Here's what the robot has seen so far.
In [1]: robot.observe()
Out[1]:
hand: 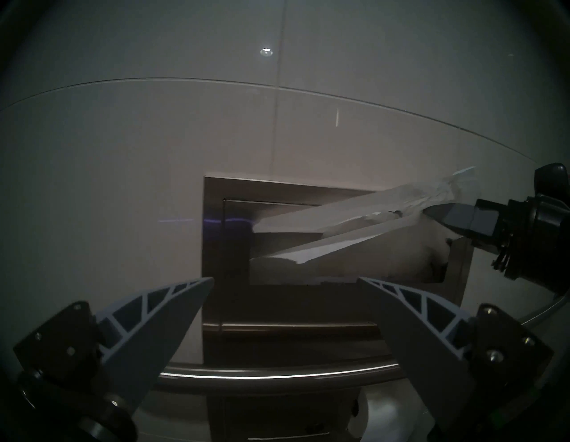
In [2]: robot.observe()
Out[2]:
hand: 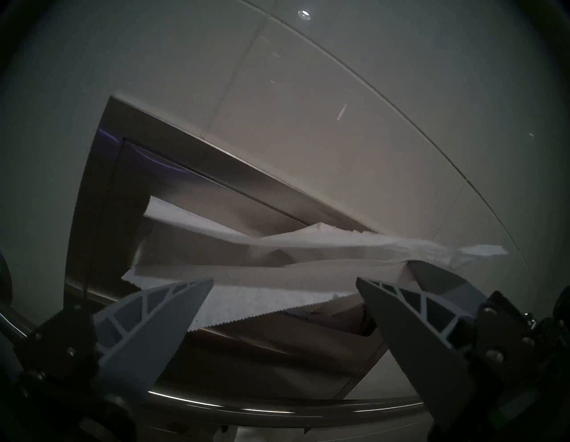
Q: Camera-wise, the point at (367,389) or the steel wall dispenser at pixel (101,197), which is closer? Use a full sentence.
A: Comparing the point at (367,389) and the steel wall dispenser at pixel (101,197), the smaller distance from the camera belongs to the steel wall dispenser at pixel (101,197).
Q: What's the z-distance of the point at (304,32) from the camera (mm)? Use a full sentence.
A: From the viewpoint of this photo, the point at (304,32) is 162 millimetres away.
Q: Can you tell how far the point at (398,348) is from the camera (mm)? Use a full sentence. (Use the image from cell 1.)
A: The estimated depth of the point at (398,348) from the camera is 77 millimetres.
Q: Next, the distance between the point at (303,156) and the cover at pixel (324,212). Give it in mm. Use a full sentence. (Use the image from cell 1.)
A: Going straight from the point at (303,156) to the cover at pixel (324,212) covers 78 millimetres.
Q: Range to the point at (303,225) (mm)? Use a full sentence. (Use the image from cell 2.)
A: From where the picture was taken, the point at (303,225) is about 214 millimetres away.
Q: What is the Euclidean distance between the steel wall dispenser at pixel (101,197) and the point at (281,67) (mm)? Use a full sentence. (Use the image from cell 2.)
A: distance from the steel wall dispenser at pixel (101,197) to the point at (281,67) is roughly 188 millimetres
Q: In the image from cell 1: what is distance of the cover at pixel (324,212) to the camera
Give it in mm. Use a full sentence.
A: From the lens, the cover at pixel (324,212) is about 284 millimetres away.
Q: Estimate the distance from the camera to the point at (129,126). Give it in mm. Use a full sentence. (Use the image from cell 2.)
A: The point at (129,126) sits 152 millimetres from the camera.
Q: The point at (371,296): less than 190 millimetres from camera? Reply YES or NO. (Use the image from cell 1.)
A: YES
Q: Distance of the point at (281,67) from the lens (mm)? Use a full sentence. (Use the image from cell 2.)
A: Relative to the camera, the point at (281,67) sits at a depth of 169 millimetres.
